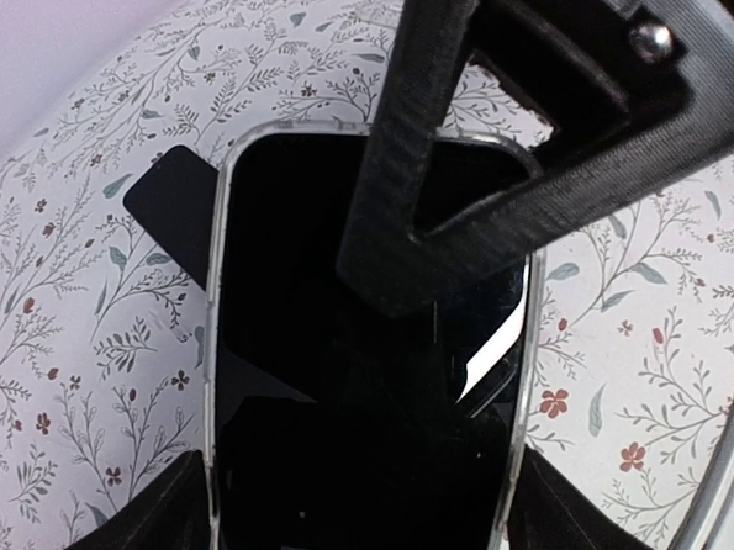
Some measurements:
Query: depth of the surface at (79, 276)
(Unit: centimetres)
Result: Approx. 28.2 cm.
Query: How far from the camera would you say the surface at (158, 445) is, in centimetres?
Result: Approx. 22.6 cm.
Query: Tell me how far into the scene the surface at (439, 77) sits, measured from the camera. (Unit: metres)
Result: Approx. 0.061 m.
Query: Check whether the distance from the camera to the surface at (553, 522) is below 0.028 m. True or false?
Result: False.
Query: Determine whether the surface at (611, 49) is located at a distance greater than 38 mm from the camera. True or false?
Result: True.
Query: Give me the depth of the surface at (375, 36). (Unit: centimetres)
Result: Approx. 36.3 cm.
